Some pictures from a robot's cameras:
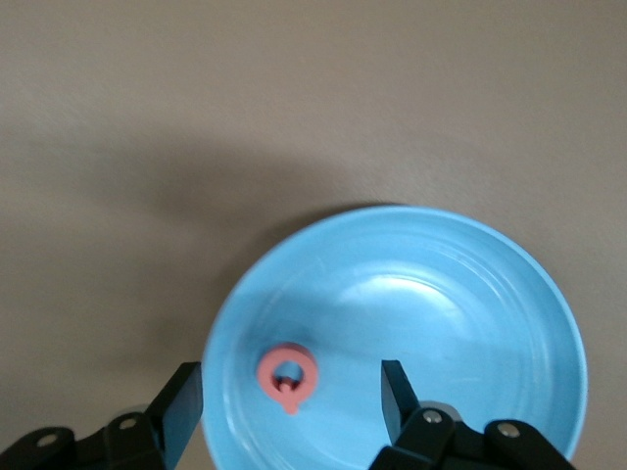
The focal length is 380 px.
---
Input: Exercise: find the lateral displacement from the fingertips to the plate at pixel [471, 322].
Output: The side-to-side move that centers the gripper on the plate at pixel [471, 322] is 95 millimeters right.
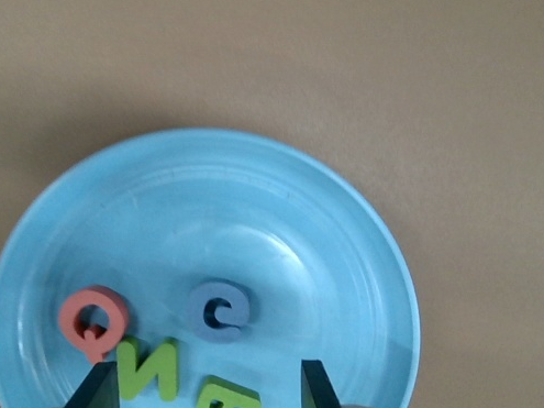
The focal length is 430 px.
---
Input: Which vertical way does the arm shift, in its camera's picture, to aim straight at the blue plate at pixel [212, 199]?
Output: Judging by the wrist camera, the tool tip reaches alignment with the blue plate at pixel [212, 199] by moving up.
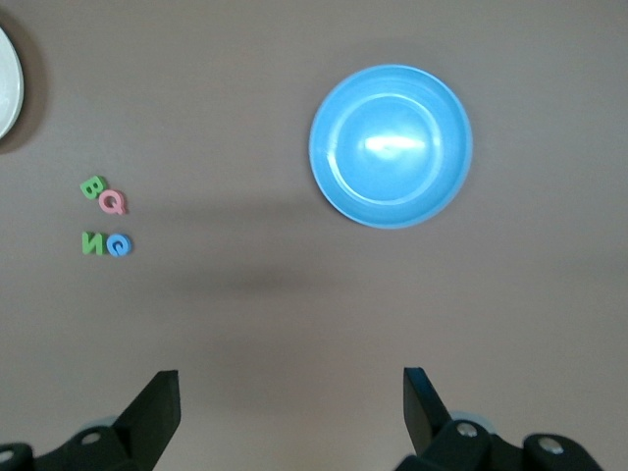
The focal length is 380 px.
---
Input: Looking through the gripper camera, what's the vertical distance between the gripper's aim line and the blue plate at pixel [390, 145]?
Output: The up/down move of the end effector in its own frame that lines it up with the blue plate at pixel [390, 145] is 138 millimeters up.
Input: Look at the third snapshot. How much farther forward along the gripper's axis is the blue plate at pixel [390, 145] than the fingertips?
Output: Only counting the approach direction, the blue plate at pixel [390, 145] is forward of the fingertip plane by 335 millimeters.
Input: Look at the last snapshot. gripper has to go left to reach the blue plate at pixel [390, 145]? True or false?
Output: false
